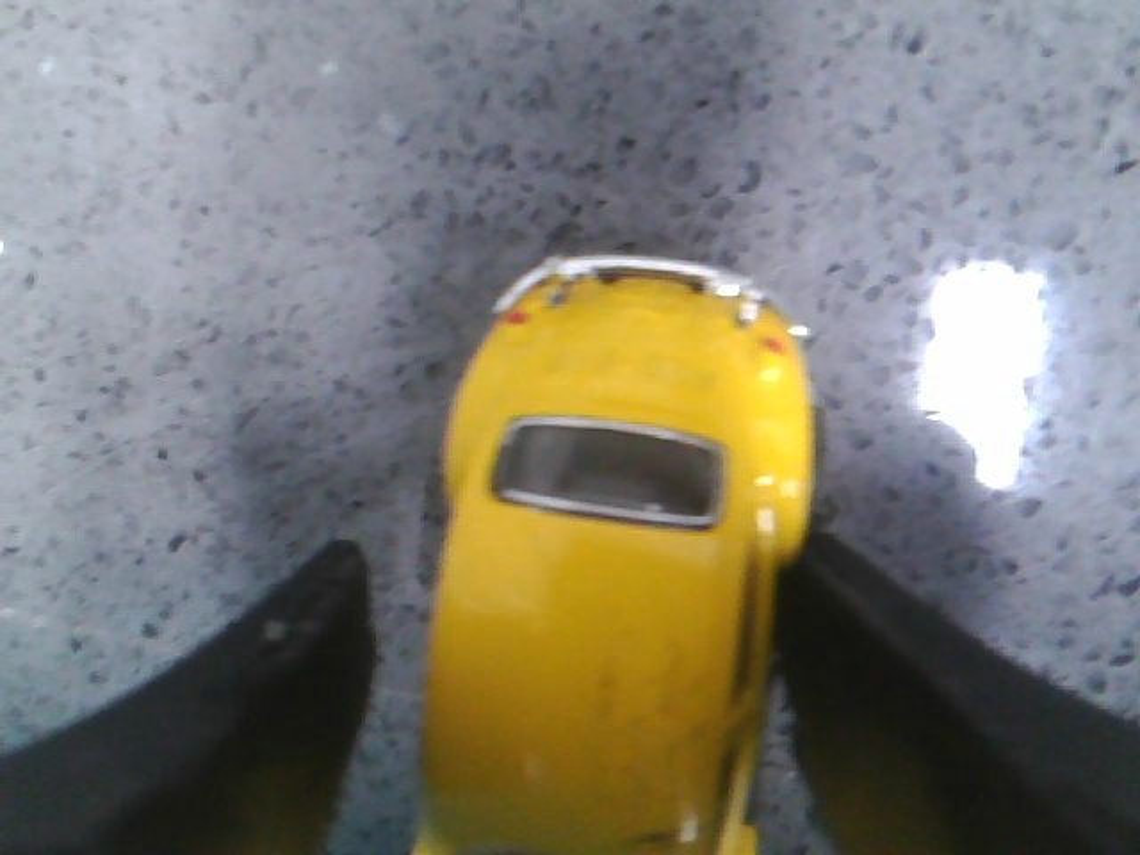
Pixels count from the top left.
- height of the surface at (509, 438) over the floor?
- It's 0.026m up.
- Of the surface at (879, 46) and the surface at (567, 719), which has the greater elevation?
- The surface at (567, 719) is higher.
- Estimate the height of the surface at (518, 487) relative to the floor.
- It's 0.030m up.
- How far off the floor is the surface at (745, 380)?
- Its height is 0.020m.
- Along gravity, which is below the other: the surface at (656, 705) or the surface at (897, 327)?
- It's the surface at (897, 327).
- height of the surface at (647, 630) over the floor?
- Its height is 0.036m.
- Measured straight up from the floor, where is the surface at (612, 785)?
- Its height is 0.038m.
